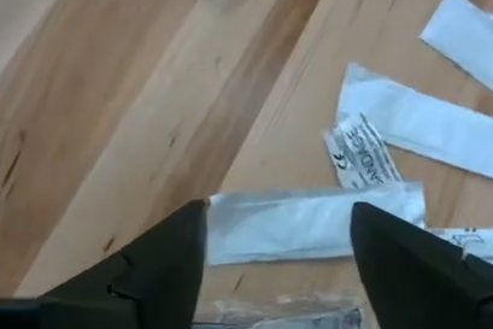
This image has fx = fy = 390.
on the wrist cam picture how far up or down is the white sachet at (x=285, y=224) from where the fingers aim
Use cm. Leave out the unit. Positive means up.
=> -2.1
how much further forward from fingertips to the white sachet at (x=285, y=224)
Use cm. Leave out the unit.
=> 3.6
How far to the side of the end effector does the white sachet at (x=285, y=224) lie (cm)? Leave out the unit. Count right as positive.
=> +0.6
